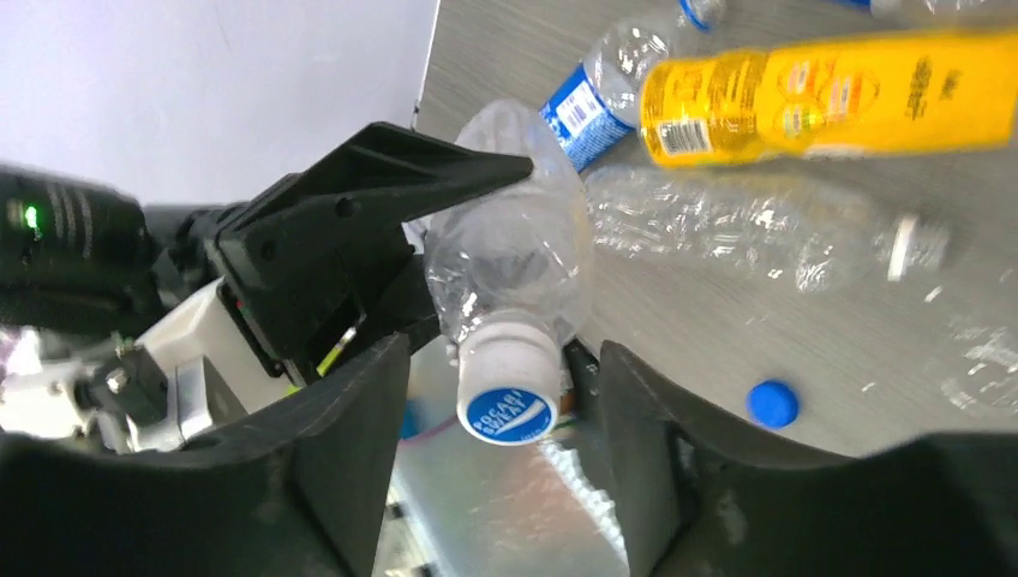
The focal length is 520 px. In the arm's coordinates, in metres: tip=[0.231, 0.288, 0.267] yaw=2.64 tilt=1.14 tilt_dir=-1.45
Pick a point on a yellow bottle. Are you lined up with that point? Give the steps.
Yellow bottle: pixel (910, 93)
Spot straight below the gripper: (501, 348)
Error right in the image ~ 0.046 m
Error up in the image ~ 0.099 m
Image right, in the arm's axes = (cos(yaw), sin(yaw)) = (cos(2.64), sin(2.64)) = (-0.877, 0.481)
Image up, in the arm's axes = (-sin(yaw), cos(yaw)) = (-0.481, -0.877)
Move = error right * image right + error up * image up = 0.046 * (-0.877, 0.481) + 0.099 * (-0.481, -0.877) = (-0.088, -0.065) m
Goal = tip + move = (0.231, 0.288) + (-0.088, -0.065) = (0.143, 0.223) m
Distance to move = sqrt((-0.088)**2 + (-0.065)**2) = 0.109 m
Lined up (within 0.02 m)? 0.109 >= 0.02, so no
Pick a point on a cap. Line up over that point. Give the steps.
Cap: pixel (510, 357)
Spot straight below the gripper: (501, 348)
Error right in the image ~ 0.006 m
Error up in the image ~ -0.001 m
Image right, in the arm's axes = (cos(yaw), sin(yaw)) = (cos(2.64), sin(2.64)) = (-0.877, 0.481)
Image up, in the arm's axes = (-sin(yaw), cos(yaw)) = (-0.481, -0.877)
Move = error right * image right + error up * image up = 0.006 * (-0.877, 0.481) + (-0.001) * (-0.481, -0.877) = (-0.005, 0.004) m
Goal = tip + move = (0.231, 0.288) + (-0.005, 0.004) = (0.226, 0.292) m
Distance to move = sqrt((-0.005)**2 + 0.004**2) = 0.006 m
Lined up already (within 0.02 m)? 0.006 < 0.02, so yes
